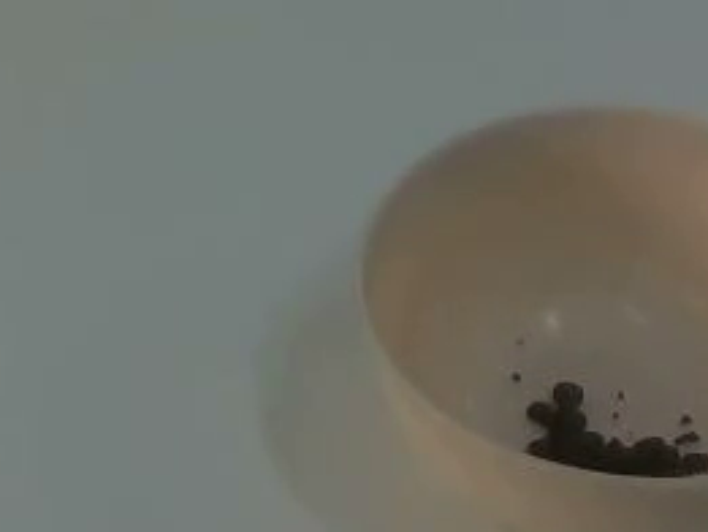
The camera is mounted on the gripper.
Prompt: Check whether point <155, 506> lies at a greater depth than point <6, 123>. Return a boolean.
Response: false

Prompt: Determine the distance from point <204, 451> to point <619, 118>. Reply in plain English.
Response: Point <204, 451> and point <619, 118> are 16.1 centimeters apart.

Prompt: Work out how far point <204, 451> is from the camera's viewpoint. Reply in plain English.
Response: The estimated depth of point <204, 451> from the camera is 50.6 centimeters.

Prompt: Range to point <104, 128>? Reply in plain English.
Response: The image puts point <104, 128> at a depth of 61.6 centimeters.

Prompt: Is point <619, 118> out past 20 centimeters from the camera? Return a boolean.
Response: true

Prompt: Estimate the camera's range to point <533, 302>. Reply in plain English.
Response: Point <533, 302> is at a depth of 53.7 centimeters.

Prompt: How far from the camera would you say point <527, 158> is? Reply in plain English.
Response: Relative to the camera, point <527, 158> sits at a depth of 51.5 centimeters.

